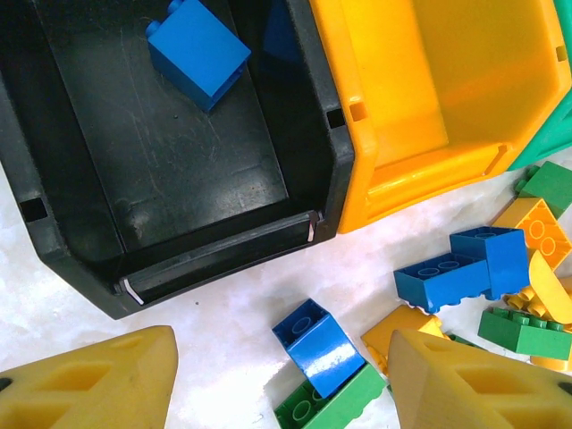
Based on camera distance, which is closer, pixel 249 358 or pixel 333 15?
pixel 333 15

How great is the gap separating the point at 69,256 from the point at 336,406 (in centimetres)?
16.0

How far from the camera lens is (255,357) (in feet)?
0.71

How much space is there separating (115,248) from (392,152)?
0.582ft

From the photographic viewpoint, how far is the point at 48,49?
176 mm

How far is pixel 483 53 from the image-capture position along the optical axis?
198 mm

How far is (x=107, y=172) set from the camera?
0.19 m

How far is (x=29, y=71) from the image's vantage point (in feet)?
0.45

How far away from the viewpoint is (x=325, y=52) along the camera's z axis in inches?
5.44

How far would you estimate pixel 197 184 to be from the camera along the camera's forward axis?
20.1 centimetres

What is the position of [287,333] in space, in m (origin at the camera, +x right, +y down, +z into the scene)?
(0.004, 0.070, 0.211)

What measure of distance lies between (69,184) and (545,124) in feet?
0.78

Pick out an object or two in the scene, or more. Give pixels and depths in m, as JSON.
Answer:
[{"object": "black bin", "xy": [223, 259], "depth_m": 0.173}, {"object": "blue brick", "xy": [320, 349], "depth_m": 0.193}]

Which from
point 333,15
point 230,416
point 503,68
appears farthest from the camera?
point 230,416

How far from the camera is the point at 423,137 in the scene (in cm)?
23.8

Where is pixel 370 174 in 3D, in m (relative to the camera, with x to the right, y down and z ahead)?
(0.040, -0.019, 0.156)

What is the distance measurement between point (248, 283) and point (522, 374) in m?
0.16

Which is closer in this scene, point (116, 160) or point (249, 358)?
point (116, 160)
